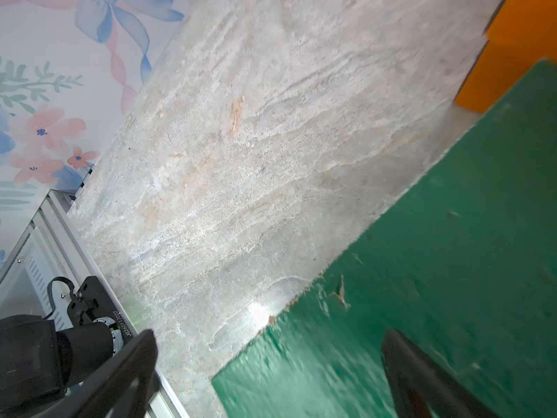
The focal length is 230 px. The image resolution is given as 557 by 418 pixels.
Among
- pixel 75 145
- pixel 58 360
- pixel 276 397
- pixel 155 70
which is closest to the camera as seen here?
pixel 276 397

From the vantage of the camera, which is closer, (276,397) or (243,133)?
(276,397)

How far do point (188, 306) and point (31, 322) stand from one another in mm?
152

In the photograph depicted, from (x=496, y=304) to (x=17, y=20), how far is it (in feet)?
1.83

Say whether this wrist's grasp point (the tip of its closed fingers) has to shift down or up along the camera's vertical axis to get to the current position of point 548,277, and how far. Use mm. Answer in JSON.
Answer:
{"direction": "up", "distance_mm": 23}

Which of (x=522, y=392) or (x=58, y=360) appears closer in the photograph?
(x=522, y=392)

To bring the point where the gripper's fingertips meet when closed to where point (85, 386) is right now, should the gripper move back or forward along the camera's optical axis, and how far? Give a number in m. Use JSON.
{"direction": "back", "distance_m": 0.030}

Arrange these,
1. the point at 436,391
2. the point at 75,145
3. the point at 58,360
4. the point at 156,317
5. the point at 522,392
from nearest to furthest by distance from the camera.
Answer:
the point at 436,391 < the point at 522,392 < the point at 58,360 < the point at 156,317 < the point at 75,145

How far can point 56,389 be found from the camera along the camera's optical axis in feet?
0.77

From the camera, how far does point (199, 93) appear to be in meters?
0.36

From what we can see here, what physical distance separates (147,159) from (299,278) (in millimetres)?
297

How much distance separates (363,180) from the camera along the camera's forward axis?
0.25m

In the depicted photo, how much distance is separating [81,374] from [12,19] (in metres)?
0.43

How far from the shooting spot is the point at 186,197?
0.33 m

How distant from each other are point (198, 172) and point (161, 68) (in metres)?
0.20

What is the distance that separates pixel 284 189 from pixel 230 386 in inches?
7.49

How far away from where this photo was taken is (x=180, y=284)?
0.31 m

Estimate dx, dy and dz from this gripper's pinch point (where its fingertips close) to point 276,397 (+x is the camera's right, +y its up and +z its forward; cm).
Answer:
(-0.1, -4.9, 3.8)

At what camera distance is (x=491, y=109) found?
121 millimetres

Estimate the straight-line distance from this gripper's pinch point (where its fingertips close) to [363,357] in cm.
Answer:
5.6

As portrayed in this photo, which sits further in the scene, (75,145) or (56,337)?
(75,145)

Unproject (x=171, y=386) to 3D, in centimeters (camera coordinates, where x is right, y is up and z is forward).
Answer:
(-13.4, -20.7, 29.1)

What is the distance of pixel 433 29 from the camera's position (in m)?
0.26

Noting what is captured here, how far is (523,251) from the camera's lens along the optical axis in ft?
0.35

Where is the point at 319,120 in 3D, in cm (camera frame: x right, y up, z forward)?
(4.9, 10.0, 28.2)

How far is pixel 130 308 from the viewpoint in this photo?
335 millimetres

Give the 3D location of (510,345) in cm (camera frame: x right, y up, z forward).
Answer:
(10.2, -5.5, 10.4)
